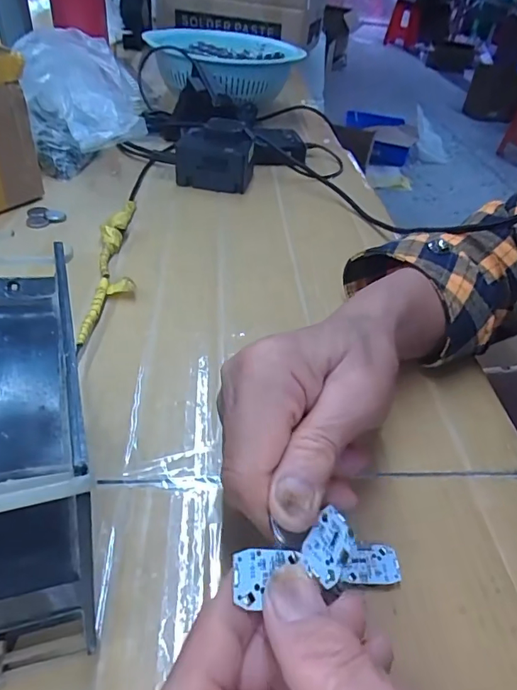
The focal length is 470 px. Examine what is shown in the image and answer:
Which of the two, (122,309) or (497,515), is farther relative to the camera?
(122,309)

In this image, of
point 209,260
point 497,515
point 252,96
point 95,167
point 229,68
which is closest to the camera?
point 497,515

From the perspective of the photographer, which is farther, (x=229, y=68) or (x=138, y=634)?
(x=229, y=68)

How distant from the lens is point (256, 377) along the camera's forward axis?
187 millimetres

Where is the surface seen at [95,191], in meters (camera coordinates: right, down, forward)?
(-0.189, -0.178, 0.551)

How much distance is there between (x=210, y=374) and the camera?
0.305 metres

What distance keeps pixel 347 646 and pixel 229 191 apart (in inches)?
18.27

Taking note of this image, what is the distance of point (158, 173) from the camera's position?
537 mm

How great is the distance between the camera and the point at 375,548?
224 millimetres

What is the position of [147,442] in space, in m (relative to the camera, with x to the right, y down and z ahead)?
(-0.062, 0.054, 0.264)

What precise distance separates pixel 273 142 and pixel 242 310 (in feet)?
1.031

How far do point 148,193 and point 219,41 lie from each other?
1.314 ft

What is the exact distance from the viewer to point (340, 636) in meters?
0.133

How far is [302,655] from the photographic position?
131 millimetres

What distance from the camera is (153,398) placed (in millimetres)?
287

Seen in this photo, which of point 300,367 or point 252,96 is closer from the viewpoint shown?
point 300,367

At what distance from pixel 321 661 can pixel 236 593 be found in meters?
0.034

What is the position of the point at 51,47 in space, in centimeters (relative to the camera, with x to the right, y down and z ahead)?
(-20.5, -29.4, 46.9)

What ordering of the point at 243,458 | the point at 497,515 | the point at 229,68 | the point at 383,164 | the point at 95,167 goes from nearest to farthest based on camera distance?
the point at 243,458 < the point at 497,515 < the point at 95,167 < the point at 229,68 < the point at 383,164

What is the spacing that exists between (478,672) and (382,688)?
0.110 m

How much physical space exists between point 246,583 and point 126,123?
468 millimetres

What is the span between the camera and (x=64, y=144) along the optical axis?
0.496 m

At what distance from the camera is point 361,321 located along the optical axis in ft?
0.771
